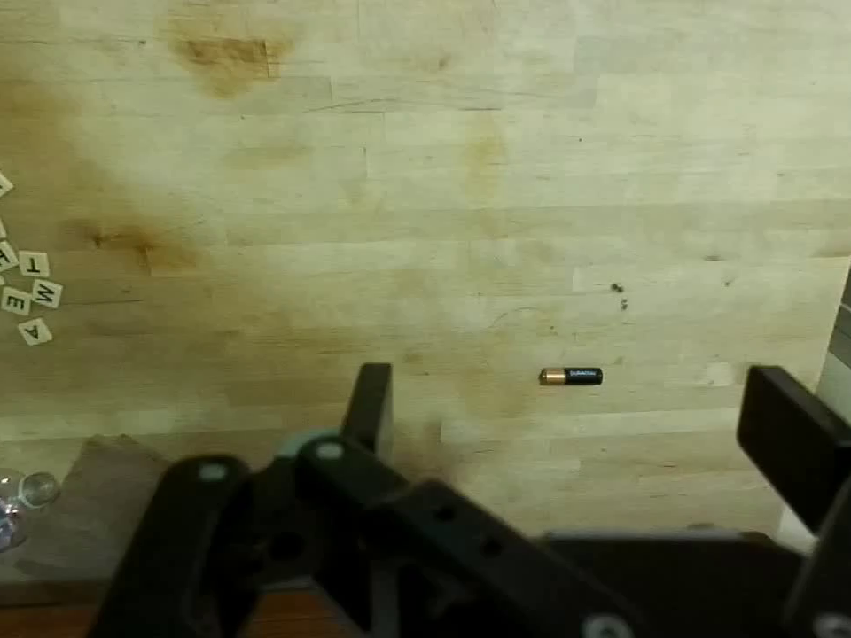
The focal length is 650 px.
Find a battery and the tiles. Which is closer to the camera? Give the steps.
Battery: at (572, 377), depth: about 54.8 cm
Tiles: at (1, 255), depth: about 47.1 cm
Compare the depths: 47.1 < 54.8
Closer to the camera: tiles
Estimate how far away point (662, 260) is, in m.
0.508
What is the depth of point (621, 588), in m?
0.085
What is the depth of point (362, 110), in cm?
44.6
